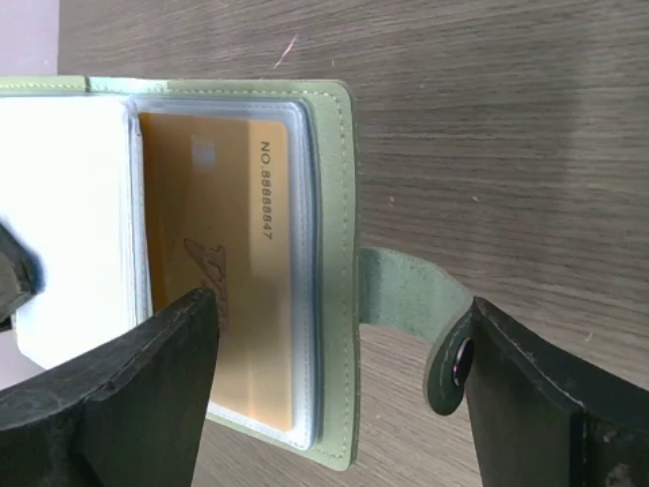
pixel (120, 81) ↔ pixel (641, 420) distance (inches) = 6.5
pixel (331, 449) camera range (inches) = 6.2
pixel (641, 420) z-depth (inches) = 2.7
